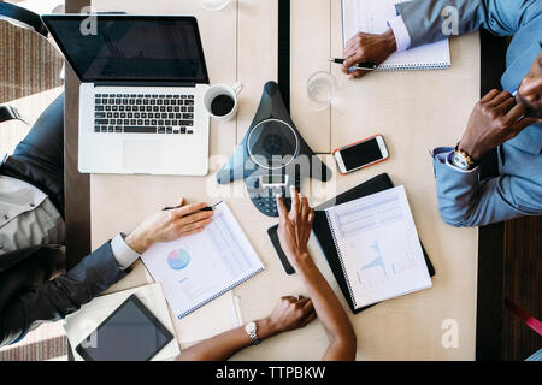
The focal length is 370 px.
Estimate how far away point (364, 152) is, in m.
0.969
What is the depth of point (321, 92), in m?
0.983
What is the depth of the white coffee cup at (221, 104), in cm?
91.5
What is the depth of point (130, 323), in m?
0.969
